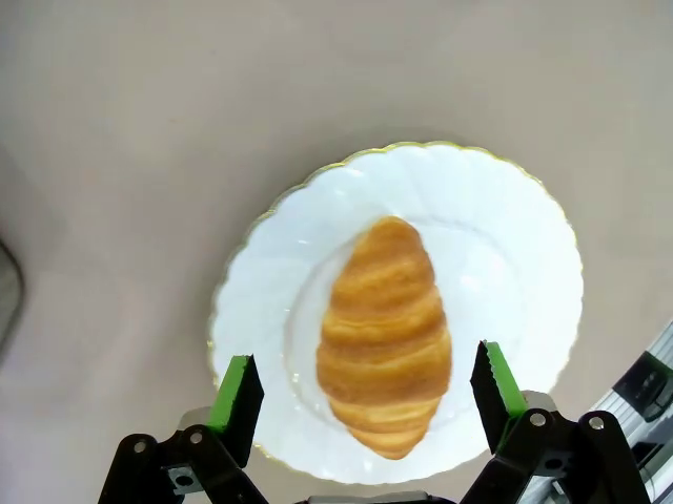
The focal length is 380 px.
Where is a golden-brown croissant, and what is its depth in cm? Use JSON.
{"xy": [386, 334], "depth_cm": 16.8}
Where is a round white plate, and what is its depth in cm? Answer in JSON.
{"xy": [505, 253], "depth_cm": 19.6}
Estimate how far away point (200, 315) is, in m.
0.196
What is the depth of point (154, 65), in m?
0.156
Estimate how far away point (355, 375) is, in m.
0.170
